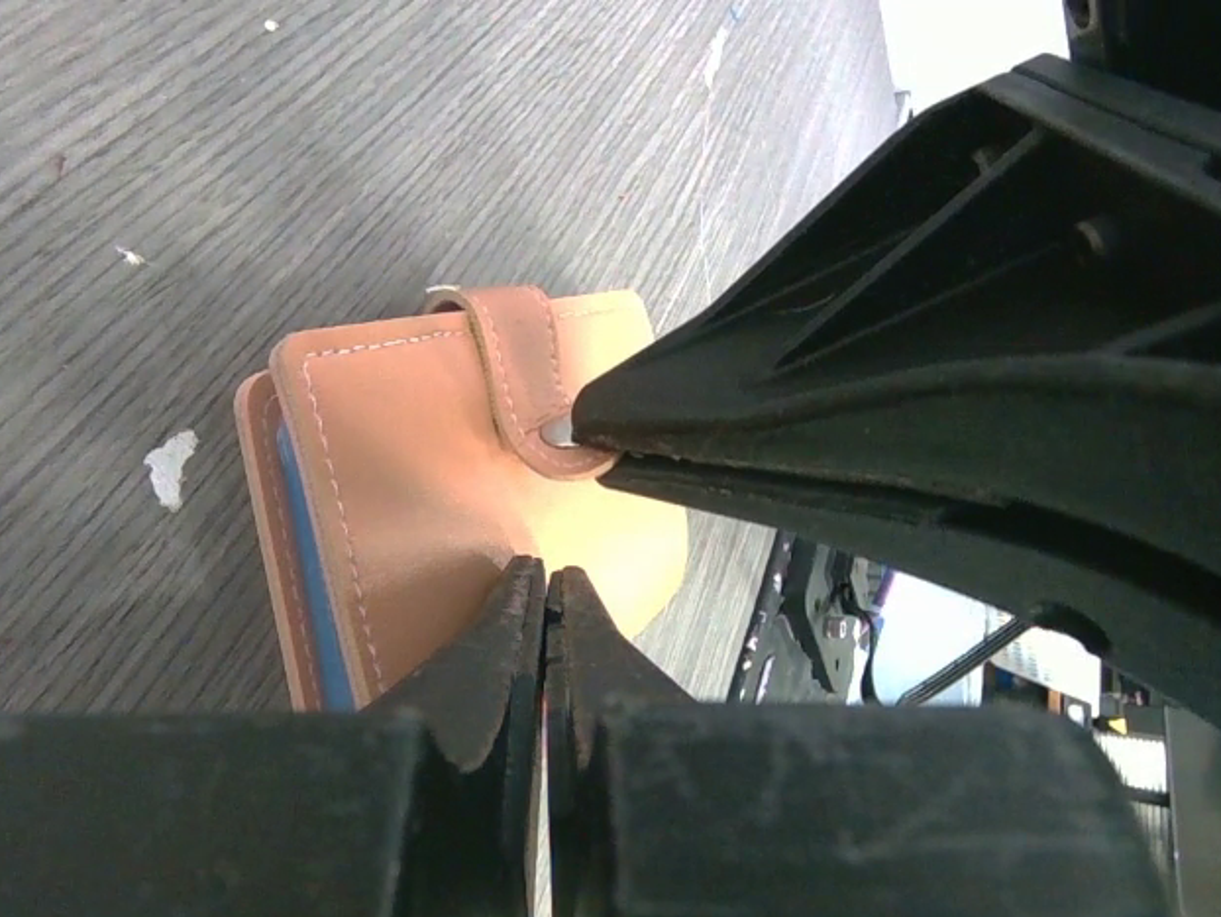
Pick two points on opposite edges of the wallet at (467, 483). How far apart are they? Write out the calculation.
Actual size ≈ 5.7 cm
Edge pixels: (258, 526), (610, 455)
Size in the image = sqrt((610 - 258)^2 + (526 - 455)^2) = 359 px
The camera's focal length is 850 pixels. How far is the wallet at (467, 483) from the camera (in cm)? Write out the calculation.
Distance = focal length * actual size / size in the image = 850 * 5.7 / 359 = 13.5 cm
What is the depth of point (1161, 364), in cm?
6.9
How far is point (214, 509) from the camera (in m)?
0.12
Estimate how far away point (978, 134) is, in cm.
12.2
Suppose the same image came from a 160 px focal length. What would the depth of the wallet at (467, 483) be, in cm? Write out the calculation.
Distance = focal length * actual size / size in the image = 160 * 5.7 / 359 = 2.5 cm
